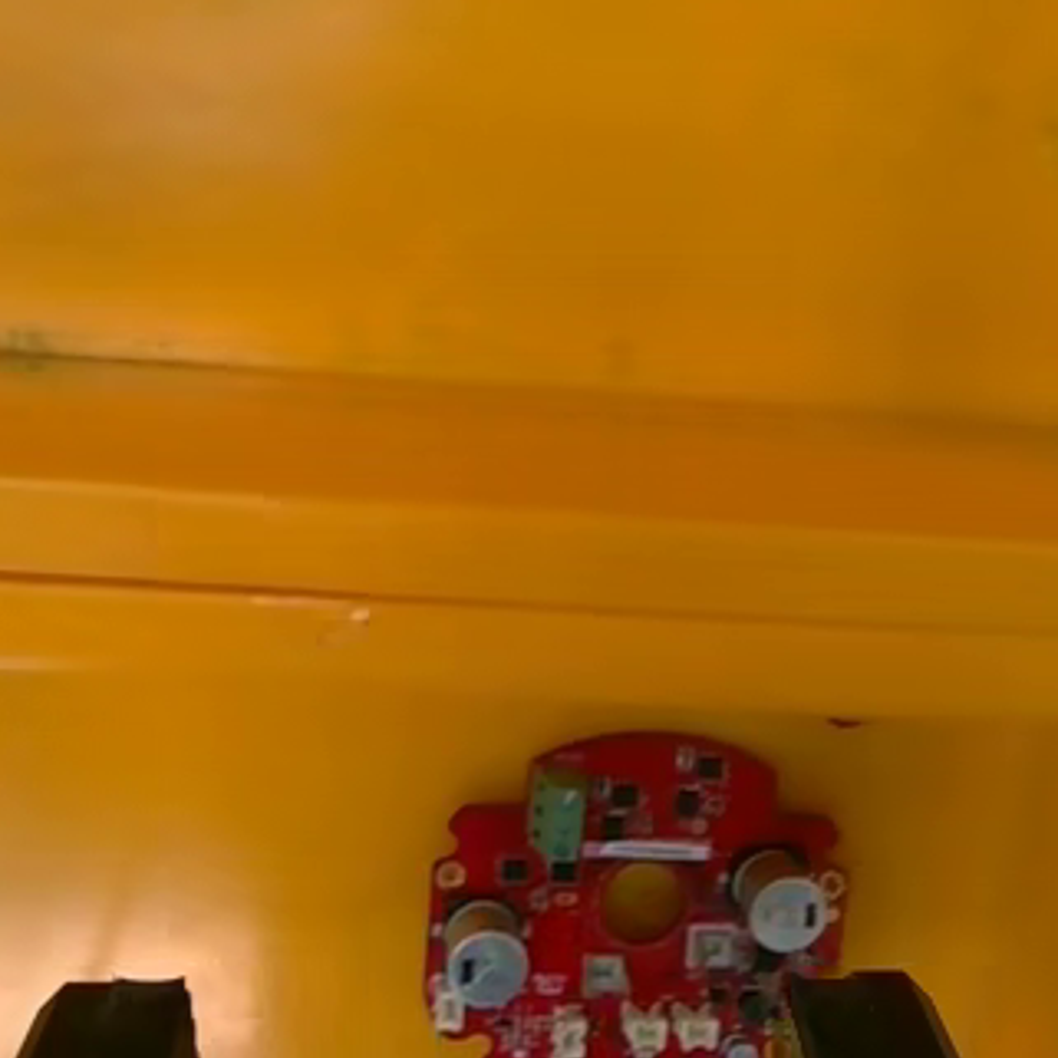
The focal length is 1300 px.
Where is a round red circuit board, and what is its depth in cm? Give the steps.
Location: (608, 947)
Edges: (430, 936), (838, 936)
Span in pixels = 838 - 430 = 408 px
Real span ≈ 9.0 cm
Distance = focal length · real span / span in pixels = 1300 · 9.0 / 408 = 28.7 cm
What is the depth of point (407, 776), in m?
0.274
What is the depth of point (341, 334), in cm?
25.2
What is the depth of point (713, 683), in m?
0.204
